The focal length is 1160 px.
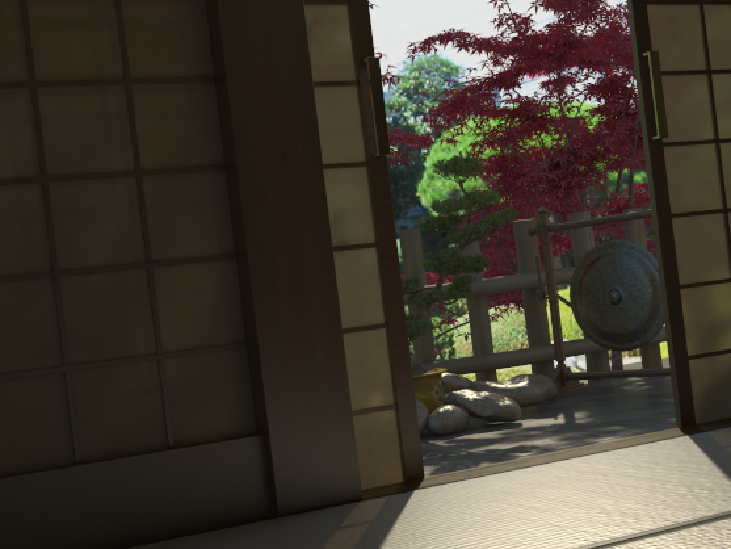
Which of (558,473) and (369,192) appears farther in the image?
(369,192)

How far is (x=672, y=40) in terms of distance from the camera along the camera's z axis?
13.7 feet

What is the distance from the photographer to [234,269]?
3.25m

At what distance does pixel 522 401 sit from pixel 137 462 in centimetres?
305

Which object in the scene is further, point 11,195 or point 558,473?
point 558,473

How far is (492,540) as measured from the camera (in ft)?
8.40

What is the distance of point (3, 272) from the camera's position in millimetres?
2970

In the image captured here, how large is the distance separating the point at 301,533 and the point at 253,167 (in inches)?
39.6

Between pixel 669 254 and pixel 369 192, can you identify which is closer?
pixel 369 192

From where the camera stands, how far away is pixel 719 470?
309cm

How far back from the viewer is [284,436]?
10.5ft

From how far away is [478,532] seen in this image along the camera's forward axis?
2657 mm

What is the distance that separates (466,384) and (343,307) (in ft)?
8.73

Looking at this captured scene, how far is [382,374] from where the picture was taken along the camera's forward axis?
3.57 m

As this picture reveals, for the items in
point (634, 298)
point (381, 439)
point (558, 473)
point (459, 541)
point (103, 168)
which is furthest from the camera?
point (634, 298)

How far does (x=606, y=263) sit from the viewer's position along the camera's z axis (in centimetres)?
623

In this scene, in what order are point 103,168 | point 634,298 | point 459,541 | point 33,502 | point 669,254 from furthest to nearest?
point 634,298
point 669,254
point 103,168
point 33,502
point 459,541

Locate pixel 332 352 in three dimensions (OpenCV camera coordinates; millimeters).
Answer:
(-93, 220, 3270)

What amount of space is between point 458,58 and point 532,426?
5.99m

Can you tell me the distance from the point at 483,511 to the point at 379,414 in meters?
0.72

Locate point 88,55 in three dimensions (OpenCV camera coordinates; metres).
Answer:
(-0.74, -0.59, 3.11)

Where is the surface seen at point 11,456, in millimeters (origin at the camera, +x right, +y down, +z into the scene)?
(-910, 466, 2945)

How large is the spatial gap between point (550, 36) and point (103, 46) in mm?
5320
